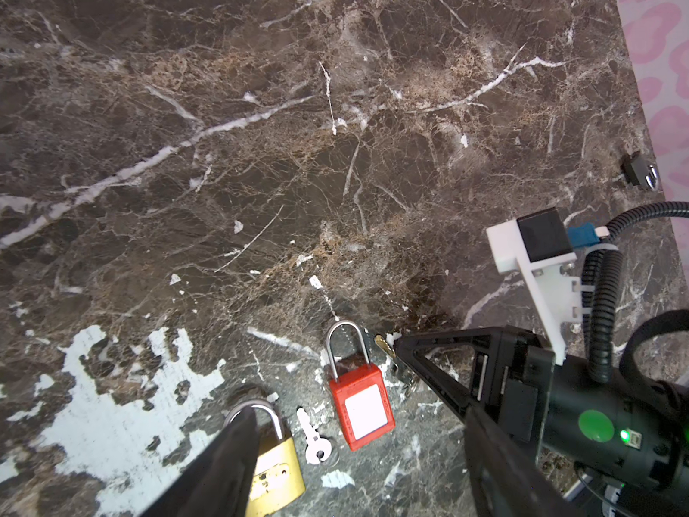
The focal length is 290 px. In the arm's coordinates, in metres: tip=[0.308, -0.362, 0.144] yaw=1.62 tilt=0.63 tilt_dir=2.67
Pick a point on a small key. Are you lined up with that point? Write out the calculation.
Small key: at (319, 447)
Where the gripper would land if lowered straight down: (295, 342)
Gap right in the image ≈ 0.019 m
Gap up in the image ≈ -0.076 m
Image right, in the arm's axes = (cos(yaw), sin(yaw)) = (cos(1.62), sin(1.62)) = (-0.049, 0.999)
Image up, in the arm's axes = (-sin(yaw), cos(yaw)) = (-0.999, -0.049)
Move = gap right × image right + gap up × image up = 0.019 × (-0.049, 0.999) + (-0.076) × (-0.999, -0.049) = (0.075, 0.023) m
Goal = tip + move = (0.308, -0.362) + (0.075, 0.023) = (0.383, -0.339) m
Length of the move = √(0.075² + 0.023²) = 0.078 m
Lined up (within 0.02 m)? 0.078 ≥ 0.02, so no
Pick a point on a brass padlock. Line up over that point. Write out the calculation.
Brass padlock: at (279, 487)
Where the gripper would land if lowered straight down: (295, 342)
Gap right in the image ≈ -0.012 m
Gap up in the image ≈ -0.088 m
Image right, in the arm's axes = (cos(yaw), sin(yaw)) = (cos(1.62), sin(1.62)) = (-0.049, 0.999)
Image up, in the arm's axes = (-sin(yaw), cos(yaw)) = (-0.999, -0.049)
Move = gap right × image right + gap up × image up = -0.012 × (-0.049, 0.999) + (-0.088) × (-0.999, -0.049) = (0.088, -0.008) m
Goal = tip + move = (0.308, -0.362) + (0.088, -0.008) = (0.396, -0.370) m
Length of the move = √(0.088² + (-0.008)²) = 0.088 m
Lined up before the move (within 0.02 m)? 0.088 ≥ 0.02, so no
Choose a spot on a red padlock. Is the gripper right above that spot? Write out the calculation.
Red padlock: at (359, 390)
Where the gripper would land if lowered straight down: (295, 342)
Gap right in the image ≈ 0.044 m
Gap up in the image ≈ -0.033 m
Image right, in the arm's axes = (cos(yaw), sin(yaw)) = (cos(1.62), sin(1.62)) = (-0.049, 0.999)
Image up, in the arm's axes = (-sin(yaw), cos(yaw)) = (-0.999, -0.049)
Move = gap right × image right + gap up × image up = 0.044 × (-0.049, 0.999) + (-0.033) × (-0.999, -0.049) = (0.031, 0.046) m
Goal = tip + move = (0.308, -0.362) + (0.031, 0.046) = (0.339, -0.316) m
Length of the move = √(0.031² + 0.046²) = 0.055 m
Lined up (within 0.02 m)? 0.055 ≥ 0.02, so no
